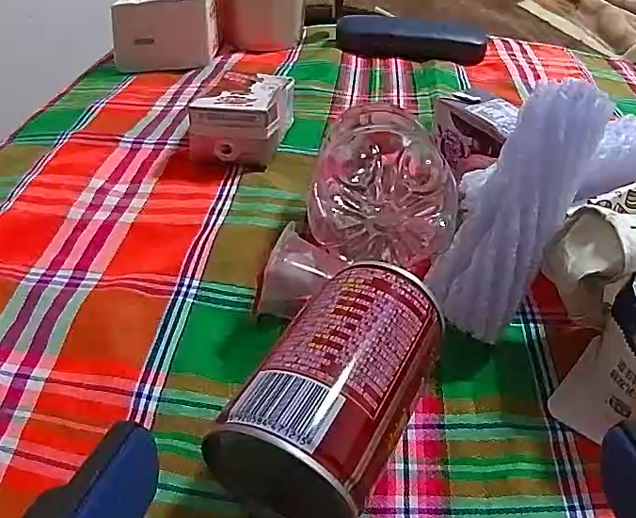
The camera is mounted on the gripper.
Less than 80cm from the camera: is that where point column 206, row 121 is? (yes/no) yes
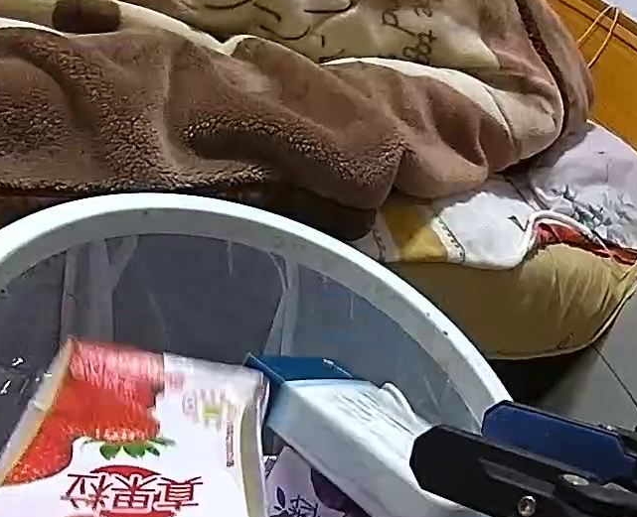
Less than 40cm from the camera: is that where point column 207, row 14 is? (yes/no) no
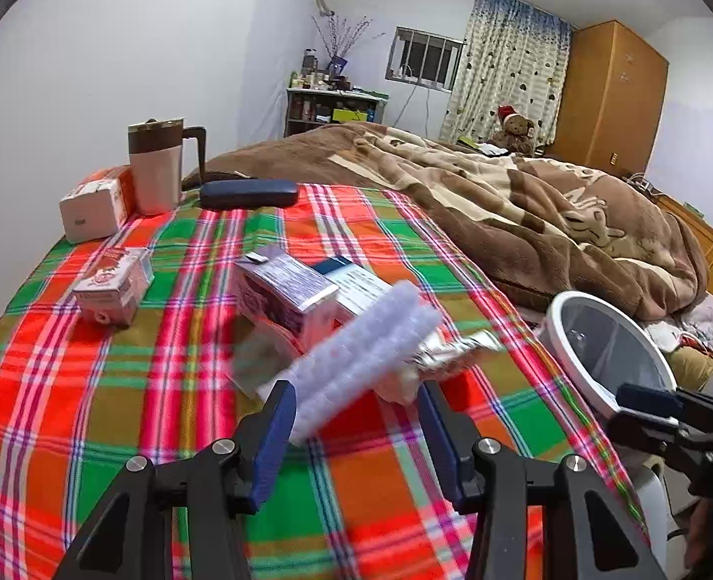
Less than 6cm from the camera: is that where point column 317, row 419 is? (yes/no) no
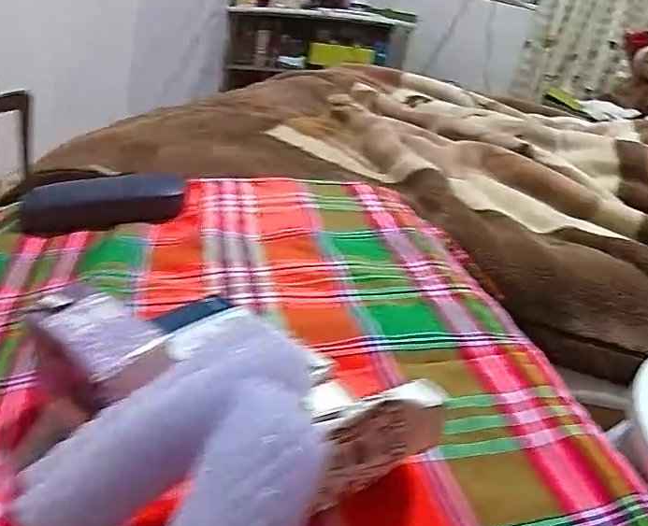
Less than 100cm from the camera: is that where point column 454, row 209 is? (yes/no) yes
